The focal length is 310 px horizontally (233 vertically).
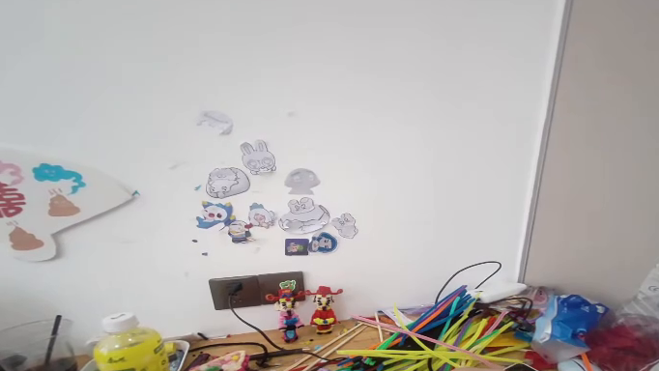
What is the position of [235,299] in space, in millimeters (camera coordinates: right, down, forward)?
(-184, 293, 571)

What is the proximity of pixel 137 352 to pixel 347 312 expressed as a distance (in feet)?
1.323

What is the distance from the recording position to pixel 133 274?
22.08 inches

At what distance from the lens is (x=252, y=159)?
0.573 meters

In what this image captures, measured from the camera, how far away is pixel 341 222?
594mm

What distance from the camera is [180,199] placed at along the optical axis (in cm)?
56.6

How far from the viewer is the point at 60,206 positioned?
21.22 inches

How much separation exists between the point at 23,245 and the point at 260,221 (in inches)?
14.02

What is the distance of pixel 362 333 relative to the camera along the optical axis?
1.758 ft

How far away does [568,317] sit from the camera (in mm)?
369

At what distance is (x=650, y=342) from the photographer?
297mm

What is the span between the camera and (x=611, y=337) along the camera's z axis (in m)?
0.362

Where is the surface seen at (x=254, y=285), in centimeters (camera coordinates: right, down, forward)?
(-14.6, 25.6, 57.5)

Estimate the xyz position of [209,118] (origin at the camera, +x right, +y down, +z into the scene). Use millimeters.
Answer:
(-182, -128, 566)

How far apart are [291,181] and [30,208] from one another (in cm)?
38.8
